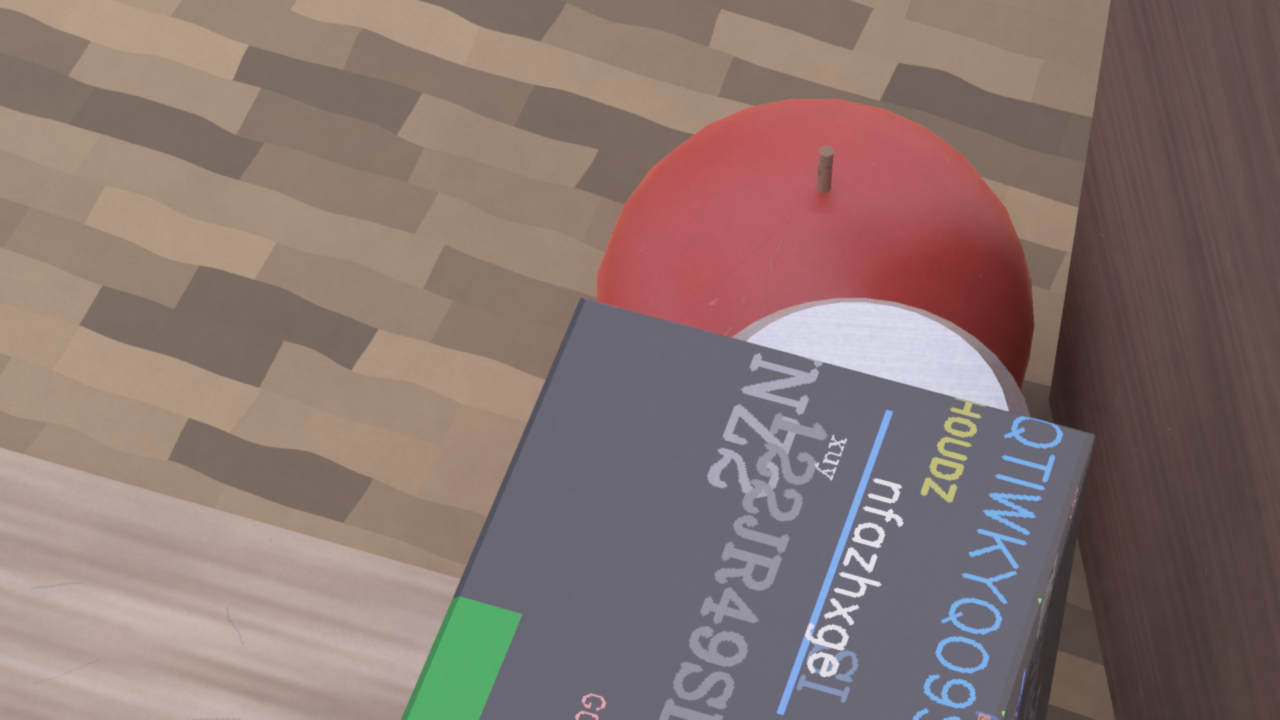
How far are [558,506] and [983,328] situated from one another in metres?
0.320

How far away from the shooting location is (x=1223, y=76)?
62.9 centimetres

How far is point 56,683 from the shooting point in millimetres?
759

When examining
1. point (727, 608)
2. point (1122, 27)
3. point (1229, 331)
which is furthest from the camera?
point (1122, 27)

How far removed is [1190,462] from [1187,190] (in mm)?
45

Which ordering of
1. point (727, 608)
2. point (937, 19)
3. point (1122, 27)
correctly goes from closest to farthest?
point (727, 608) < point (1122, 27) < point (937, 19)

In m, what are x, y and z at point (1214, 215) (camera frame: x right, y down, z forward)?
(0.088, -0.022, 0.642)

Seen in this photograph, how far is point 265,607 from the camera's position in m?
0.770

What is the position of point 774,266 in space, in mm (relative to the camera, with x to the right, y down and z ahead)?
(23, -16, 731)

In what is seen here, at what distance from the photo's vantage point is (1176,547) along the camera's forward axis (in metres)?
0.691

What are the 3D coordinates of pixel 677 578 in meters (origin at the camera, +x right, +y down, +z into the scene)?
(0.004, 0.022, 0.423)

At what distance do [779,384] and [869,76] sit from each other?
0.418m

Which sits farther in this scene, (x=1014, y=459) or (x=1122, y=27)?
(x=1122, y=27)

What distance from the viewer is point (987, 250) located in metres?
0.744

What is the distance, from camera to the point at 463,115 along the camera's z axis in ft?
2.767

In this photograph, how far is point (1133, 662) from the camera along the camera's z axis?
2.415ft

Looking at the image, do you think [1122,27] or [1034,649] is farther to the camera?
[1122,27]

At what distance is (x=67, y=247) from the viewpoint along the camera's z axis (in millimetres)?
821

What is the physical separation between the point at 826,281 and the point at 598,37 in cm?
14.3

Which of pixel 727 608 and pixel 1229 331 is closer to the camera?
pixel 727 608

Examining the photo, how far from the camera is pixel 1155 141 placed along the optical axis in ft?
2.239

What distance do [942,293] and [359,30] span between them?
0.174 meters

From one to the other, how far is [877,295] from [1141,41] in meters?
0.072
